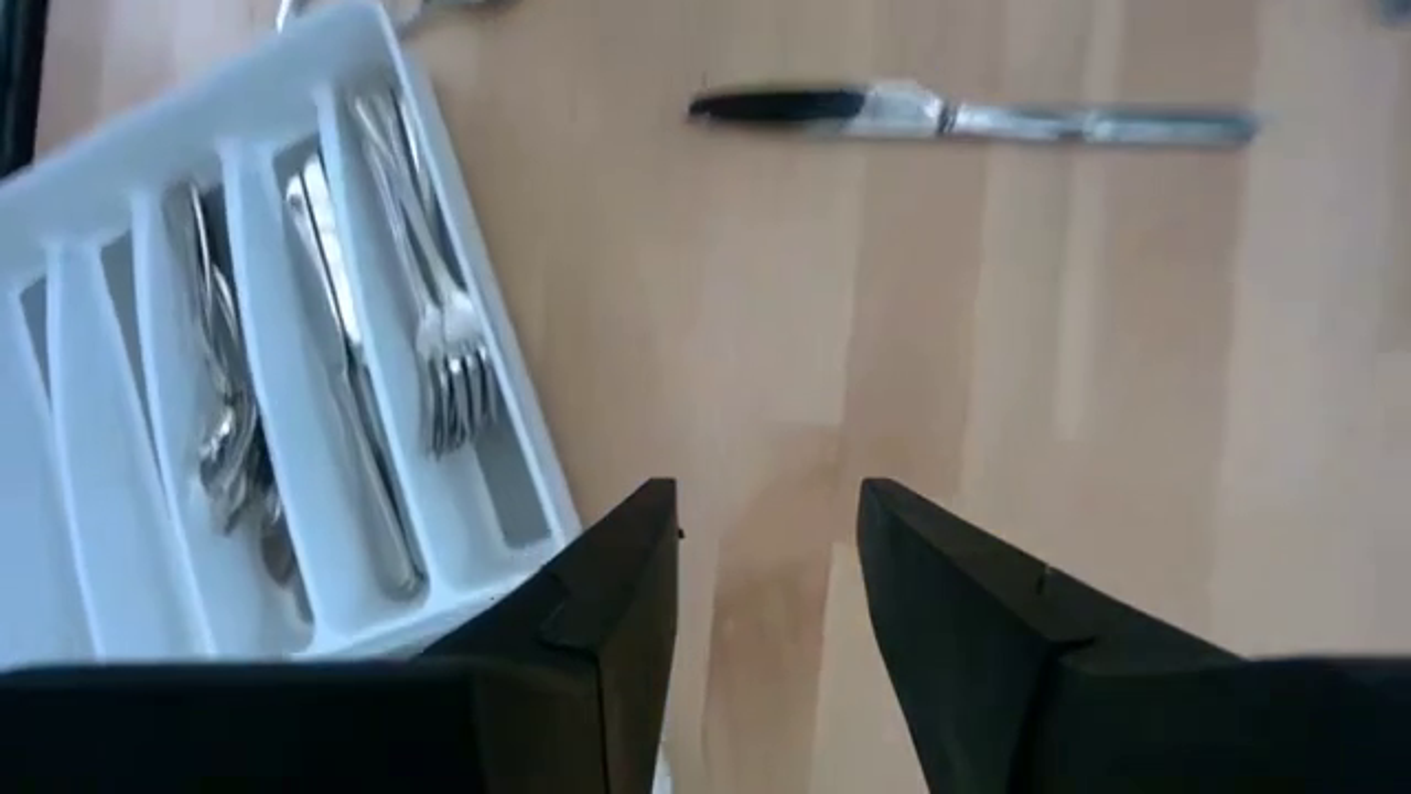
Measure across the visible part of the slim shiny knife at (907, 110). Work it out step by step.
Real span ≈ 22.7 cm
Endpoints: (691, 104), (1255, 120)
Apparent span = sqrt((1255 - 691)^2 + (120 - 104)^2) = 564 px
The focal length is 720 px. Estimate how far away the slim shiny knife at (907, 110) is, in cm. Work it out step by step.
Distance = focal length * real span / apparent span = 720 * 22.7 / 564 = 29.0 cm
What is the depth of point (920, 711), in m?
0.083
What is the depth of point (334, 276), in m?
0.355
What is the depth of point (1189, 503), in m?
0.275
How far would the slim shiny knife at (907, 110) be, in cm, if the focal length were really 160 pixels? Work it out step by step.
Distance = focal length * real span / apparent span = 160 * 22.7 / 564 = 6.4 cm
